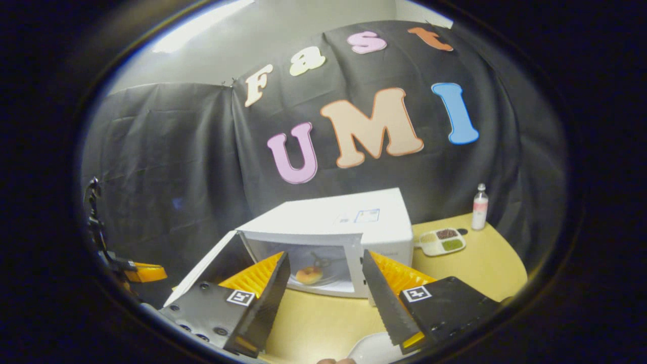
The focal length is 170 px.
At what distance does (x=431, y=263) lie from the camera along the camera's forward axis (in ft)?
1.18

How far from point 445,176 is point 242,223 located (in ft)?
3.97

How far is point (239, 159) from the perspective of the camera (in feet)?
3.11

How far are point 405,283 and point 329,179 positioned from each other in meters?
0.65

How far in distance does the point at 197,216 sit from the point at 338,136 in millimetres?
969

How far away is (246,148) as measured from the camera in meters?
0.88

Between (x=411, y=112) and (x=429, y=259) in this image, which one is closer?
(x=429, y=259)

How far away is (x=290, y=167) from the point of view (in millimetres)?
785

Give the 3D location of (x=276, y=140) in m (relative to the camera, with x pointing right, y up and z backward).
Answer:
(-0.241, 0.260, -0.772)

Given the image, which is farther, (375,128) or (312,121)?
(312,121)

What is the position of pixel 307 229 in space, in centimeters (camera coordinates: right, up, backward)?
(-3.3, -9.8, -30.7)

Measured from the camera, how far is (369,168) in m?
0.64

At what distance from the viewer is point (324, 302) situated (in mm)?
325

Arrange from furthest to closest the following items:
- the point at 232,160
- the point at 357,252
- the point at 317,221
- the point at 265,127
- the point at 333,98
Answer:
the point at 232,160, the point at 265,127, the point at 333,98, the point at 317,221, the point at 357,252

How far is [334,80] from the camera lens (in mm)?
585

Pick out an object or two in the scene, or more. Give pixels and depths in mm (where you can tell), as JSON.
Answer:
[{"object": "donut", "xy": [309, 274], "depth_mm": 374}, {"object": "compartment tray", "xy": [442, 240], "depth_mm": 420}, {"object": "small bottle", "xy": [479, 200]}, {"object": "microwave", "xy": [344, 218], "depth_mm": 331}]

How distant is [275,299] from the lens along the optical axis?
0.08 meters

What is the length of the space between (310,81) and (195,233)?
114.7 centimetres
